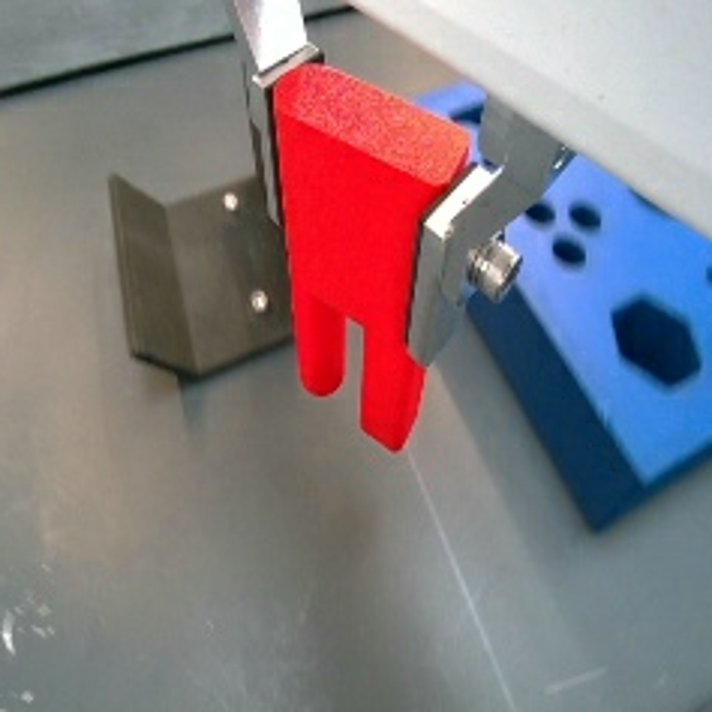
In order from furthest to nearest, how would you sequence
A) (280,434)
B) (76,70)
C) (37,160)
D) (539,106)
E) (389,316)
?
(76,70) → (37,160) → (280,434) → (389,316) → (539,106)

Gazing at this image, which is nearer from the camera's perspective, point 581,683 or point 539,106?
point 539,106

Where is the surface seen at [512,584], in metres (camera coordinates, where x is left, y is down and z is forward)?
(-0.076, 0.083, 0.231)

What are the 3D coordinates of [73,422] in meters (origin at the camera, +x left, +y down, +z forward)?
(0.163, 0.029, 0.263)

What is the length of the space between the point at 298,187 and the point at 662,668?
0.742ft

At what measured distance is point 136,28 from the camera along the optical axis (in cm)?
42.2

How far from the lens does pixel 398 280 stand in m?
0.129

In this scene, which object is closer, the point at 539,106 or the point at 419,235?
the point at 539,106

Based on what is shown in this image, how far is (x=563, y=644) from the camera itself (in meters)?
0.219

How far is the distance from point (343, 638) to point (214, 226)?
0.220m

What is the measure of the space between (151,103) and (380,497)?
332mm

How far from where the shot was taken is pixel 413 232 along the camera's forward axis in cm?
11.7

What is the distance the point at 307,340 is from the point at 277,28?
79mm

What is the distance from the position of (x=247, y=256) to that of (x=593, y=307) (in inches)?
8.23

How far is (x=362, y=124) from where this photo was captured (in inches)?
4.58

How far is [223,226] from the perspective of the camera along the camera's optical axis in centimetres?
32.6

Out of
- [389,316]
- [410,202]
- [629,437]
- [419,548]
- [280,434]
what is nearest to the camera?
[410,202]

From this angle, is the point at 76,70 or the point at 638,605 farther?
the point at 76,70

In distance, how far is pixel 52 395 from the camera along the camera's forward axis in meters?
0.271

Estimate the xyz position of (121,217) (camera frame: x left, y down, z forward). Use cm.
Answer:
(14.7, -6.5, 28.5)

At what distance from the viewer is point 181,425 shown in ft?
0.867

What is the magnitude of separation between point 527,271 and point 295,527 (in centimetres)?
15.9

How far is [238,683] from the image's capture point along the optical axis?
0.683ft
